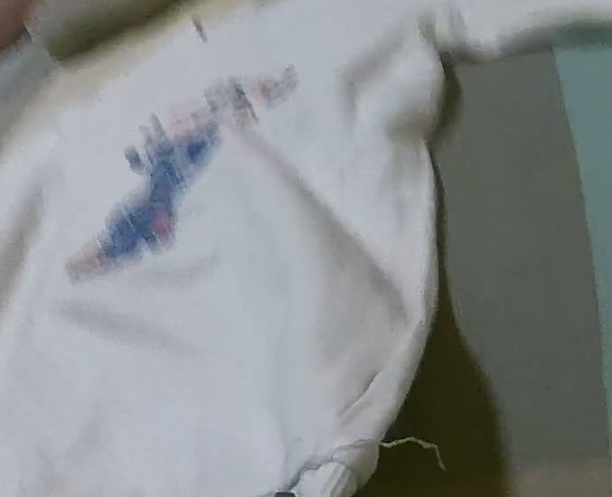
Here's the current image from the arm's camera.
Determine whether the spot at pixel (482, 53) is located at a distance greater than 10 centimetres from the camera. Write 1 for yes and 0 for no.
1

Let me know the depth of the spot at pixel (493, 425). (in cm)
19.3 centimetres

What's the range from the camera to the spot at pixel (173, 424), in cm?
24.4 centimetres

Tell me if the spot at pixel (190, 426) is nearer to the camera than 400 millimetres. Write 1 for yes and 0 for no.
1

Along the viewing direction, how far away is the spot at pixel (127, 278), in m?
0.340 metres

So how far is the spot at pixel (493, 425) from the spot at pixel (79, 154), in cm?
44.0 centimetres

